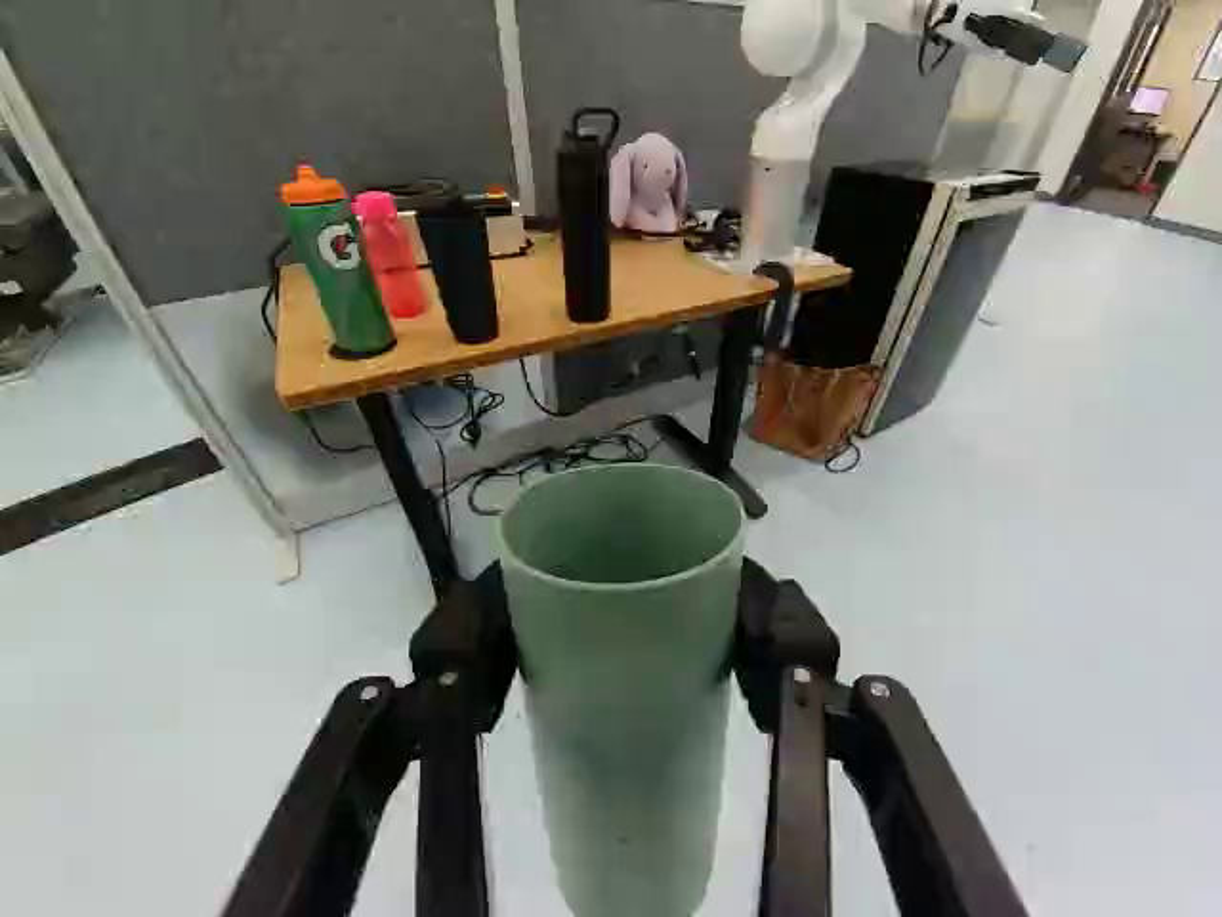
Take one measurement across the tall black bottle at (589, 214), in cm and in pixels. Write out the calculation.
Real span ≈ 7.3 cm
Opposite edges: (559, 213), (608, 215)
Span in pixels = √((608 − 559)² + (215 − 213)²) = 49 px
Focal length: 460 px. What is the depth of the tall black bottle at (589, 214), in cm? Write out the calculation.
Distance from the camera = focal length × real span / span in pixels = 460 × 7.3 / 49 = 68.5 cm
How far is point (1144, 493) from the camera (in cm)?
149.9
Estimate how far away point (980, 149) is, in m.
1.945
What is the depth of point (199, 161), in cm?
83.2
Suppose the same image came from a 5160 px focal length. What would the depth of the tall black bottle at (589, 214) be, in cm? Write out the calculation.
Distance from the camera = focal length × real span / span in pixels = 5160 × 7.3 / 49 = 768.7 cm
